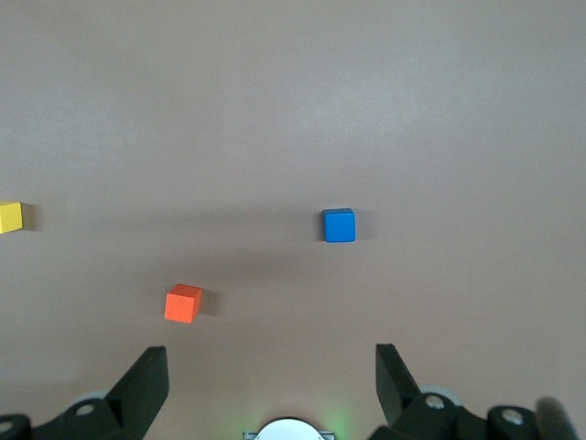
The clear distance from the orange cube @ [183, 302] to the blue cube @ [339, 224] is 25.3cm.
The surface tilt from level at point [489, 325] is 0 deg.
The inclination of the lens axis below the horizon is 79 deg.
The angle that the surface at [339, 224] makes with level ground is 5 deg.
